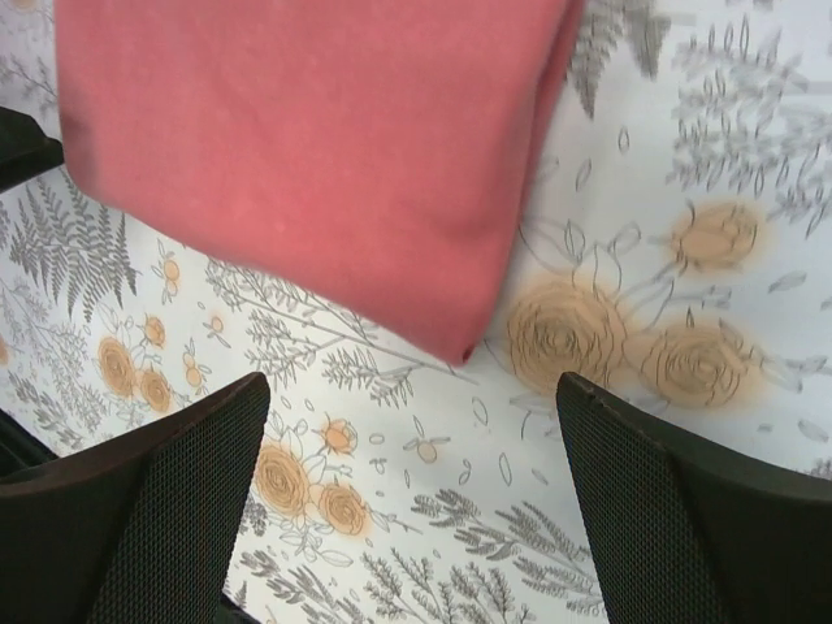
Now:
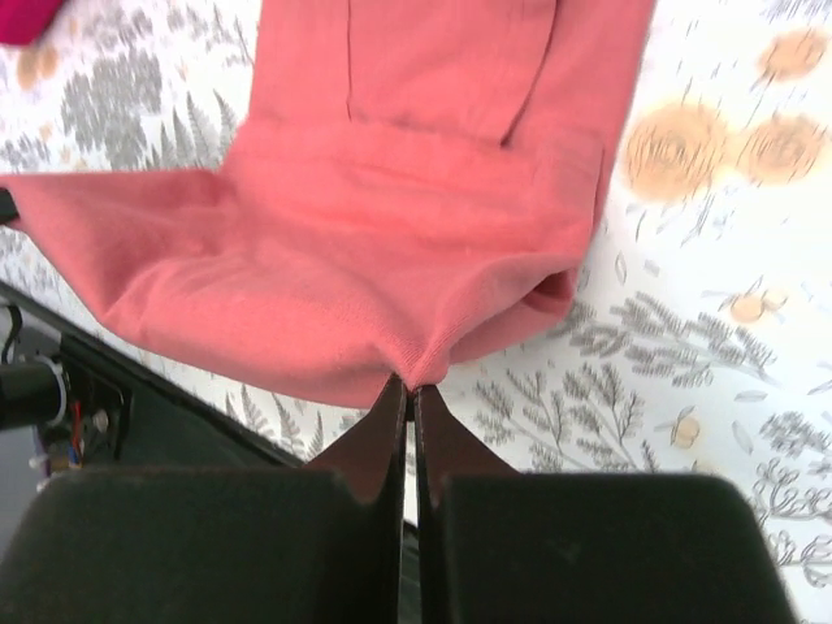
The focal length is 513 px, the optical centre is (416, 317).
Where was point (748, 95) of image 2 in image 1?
[654, 284]
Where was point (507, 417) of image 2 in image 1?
[397, 596]
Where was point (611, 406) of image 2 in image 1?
[501, 612]
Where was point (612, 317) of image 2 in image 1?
[498, 521]
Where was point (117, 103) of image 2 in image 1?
out of view
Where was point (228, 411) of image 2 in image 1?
hidden
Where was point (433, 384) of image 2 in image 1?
on the gripper
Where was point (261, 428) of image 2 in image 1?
hidden
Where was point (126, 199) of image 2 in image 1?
out of view
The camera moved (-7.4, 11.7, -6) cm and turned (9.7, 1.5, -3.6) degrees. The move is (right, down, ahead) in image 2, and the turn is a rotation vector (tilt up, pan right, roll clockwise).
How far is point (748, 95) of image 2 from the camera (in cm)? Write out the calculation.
In image 1: (654, 284)
Lens distortion: small
With the camera's turn undone = (654, 284) rotated by (-9.7, -1.5, 3.6) degrees = (638, 385)
Disparity in y = 385 - 95 = 290 px
Pixels from centre = 385 - 317 = 68 px
Depth = (focal length * move down - pixels from centre * move ahead) / disparity = (513 * 11.7 - 68 * (-6)) / 290 = (6002.1 - (-408)) / 290 = 6410.1 / 290 = 22.1 cm
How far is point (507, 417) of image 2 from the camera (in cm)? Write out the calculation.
In image 1: (397, 596)
Lens distortion: small
With the camera's turn undone = (397, 596) rotated by (-9.7, -1.5, 3.6) degrees = (358, 719)
Disparity in y = 719 - 417 = 302 px
Pixels from centre = 719 - 317 = 402 px
Depth = (focal length * move down - pixels from centre * move ahead) / disparity = (513 * 11.7 - 402 * (-6)) / 302 = (6002.1 - (-2412)) / 302 = 8414.1 / 302 = 27.9 cm
